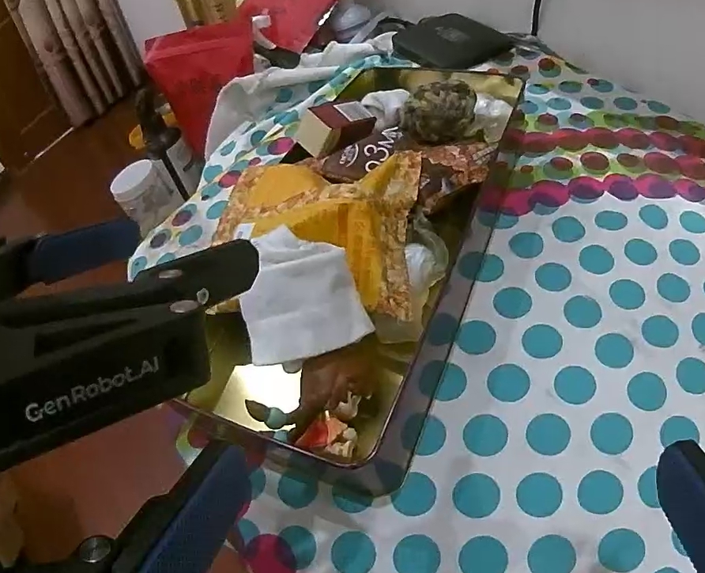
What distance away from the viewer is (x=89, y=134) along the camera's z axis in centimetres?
224.6

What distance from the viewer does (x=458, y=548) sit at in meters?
0.21

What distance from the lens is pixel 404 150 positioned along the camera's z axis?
1.098ft

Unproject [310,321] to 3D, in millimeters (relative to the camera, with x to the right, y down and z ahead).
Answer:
(-21, 17, 235)

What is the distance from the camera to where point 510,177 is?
1.198ft

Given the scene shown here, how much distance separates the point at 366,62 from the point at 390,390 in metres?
0.41

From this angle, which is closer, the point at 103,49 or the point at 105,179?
the point at 105,179

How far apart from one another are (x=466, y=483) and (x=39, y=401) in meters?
0.21

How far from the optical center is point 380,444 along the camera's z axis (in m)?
0.20

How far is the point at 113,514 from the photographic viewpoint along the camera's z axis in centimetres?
98.7

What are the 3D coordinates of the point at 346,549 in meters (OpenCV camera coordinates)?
(-0.008, 0.136, 0.230)

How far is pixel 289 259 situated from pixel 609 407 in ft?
0.62

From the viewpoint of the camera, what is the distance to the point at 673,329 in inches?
9.93

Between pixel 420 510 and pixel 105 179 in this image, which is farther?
pixel 105 179

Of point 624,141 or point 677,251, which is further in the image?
point 624,141

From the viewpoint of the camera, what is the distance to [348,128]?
35.7 centimetres

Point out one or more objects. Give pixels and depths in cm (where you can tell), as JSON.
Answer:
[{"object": "tray", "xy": [445, 336]}, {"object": "cloth", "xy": [303, 296], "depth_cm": 23.4}]
